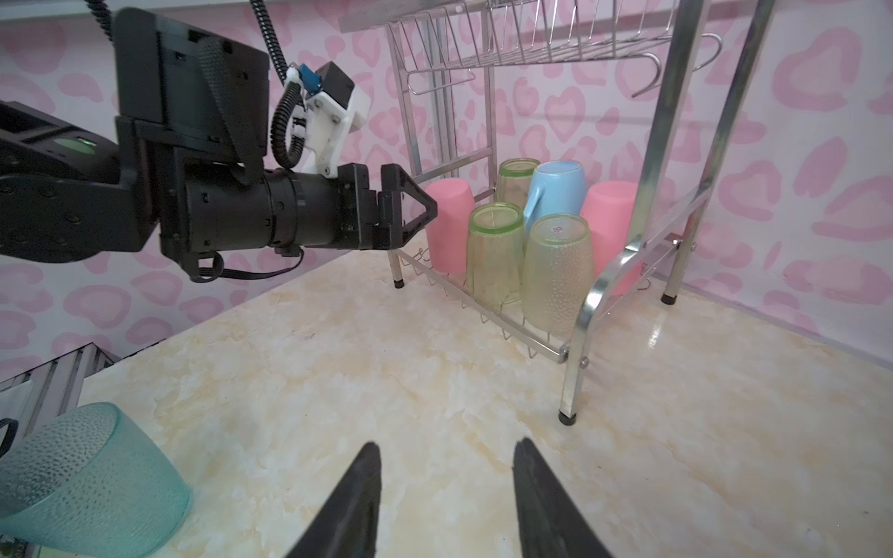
Along the viewing direction, how far away is the light-blue handled mug at (559, 187)? Report lengths in inches.
=> roughly 15.1 inches
Along the viewing direction, how far away is the pink cup at (451, 190)? Report lengths in inches.
=> roughly 15.4 inches
Along the viewing direction, how far away is the translucent teal tumbler at (94, 493)? Report lengths in inches.
=> roughly 8.5 inches
As viewed from the wrist camera, by how much is the pink cup at (451, 190) above or below the gripper's line? Report lengths in inches.
=> up by 0.2 inches
Should the TCP slide left or right to align with the light-blue handled mug at (559, 187)?
=> right
How far across, left or right, is the translucent teal tumbler at (94, 493) from the jaws? Report lengths in inches.
=> left by 9.5 inches
